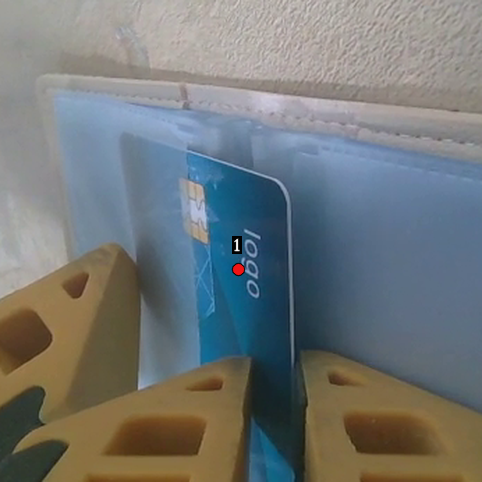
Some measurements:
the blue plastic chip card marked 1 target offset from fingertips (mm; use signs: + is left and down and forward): (7, -16, 10)
